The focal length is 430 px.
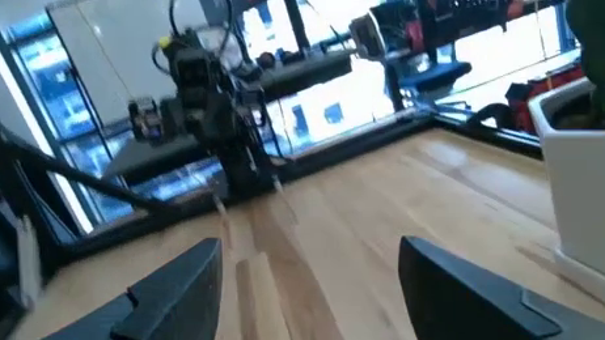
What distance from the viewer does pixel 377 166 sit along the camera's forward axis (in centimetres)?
71.8

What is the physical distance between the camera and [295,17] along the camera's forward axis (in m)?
1.483

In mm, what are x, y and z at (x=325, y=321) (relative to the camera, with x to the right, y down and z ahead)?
(20, 139, 387)

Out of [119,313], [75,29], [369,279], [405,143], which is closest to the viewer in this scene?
[119,313]

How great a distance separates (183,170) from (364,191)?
2.121 feet

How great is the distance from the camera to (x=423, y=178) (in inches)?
24.16

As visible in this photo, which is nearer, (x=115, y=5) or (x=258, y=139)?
(x=258, y=139)

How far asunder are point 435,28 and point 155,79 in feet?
6.354

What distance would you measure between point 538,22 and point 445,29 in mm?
963

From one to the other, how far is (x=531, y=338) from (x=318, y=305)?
365 millimetres

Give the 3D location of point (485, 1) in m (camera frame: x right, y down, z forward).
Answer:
(1.091, -1.010, 2.639)

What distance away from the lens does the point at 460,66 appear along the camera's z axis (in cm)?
315.5

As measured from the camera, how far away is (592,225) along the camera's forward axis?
0.289 meters

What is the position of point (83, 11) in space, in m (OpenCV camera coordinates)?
(-1.520, -1.101, 2.855)

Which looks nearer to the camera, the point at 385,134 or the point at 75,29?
the point at 385,134

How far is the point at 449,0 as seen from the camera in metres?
2.594

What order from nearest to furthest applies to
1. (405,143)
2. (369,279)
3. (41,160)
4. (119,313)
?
(119,313), (369,279), (41,160), (405,143)

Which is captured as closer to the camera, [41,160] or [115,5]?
[41,160]

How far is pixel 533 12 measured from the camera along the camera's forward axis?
3021 millimetres

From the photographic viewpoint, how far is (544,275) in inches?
14.14

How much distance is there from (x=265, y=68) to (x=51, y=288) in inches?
37.83

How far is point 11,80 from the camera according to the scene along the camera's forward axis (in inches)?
114.72

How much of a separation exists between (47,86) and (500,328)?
141.68 inches
